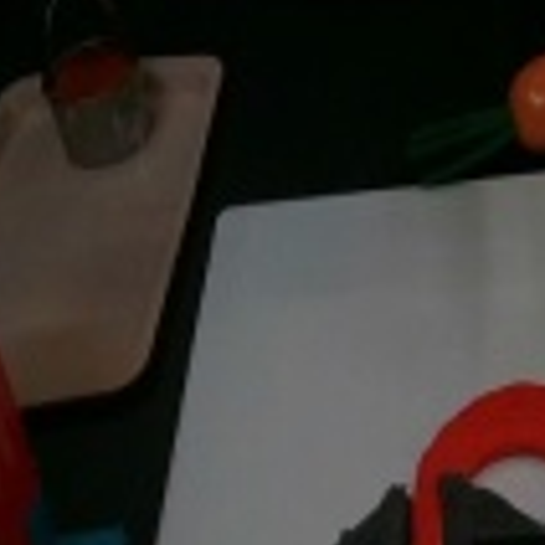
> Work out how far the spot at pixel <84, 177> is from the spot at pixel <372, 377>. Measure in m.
0.215 metres
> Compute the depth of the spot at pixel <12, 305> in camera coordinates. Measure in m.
0.444 metres
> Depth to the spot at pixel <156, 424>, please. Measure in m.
0.372 metres
